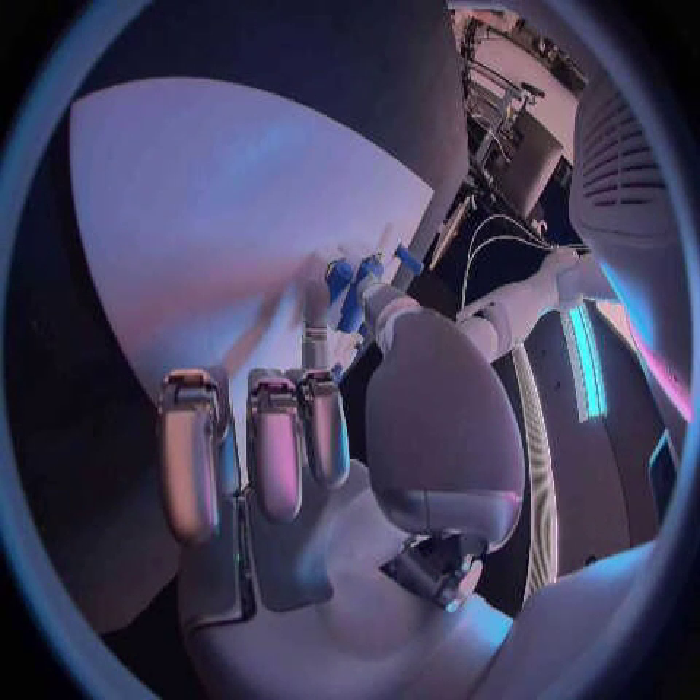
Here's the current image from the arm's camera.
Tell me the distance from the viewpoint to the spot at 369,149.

10.8cm

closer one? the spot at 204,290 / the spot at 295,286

The spot at 204,290

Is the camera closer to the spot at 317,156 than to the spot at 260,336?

Yes

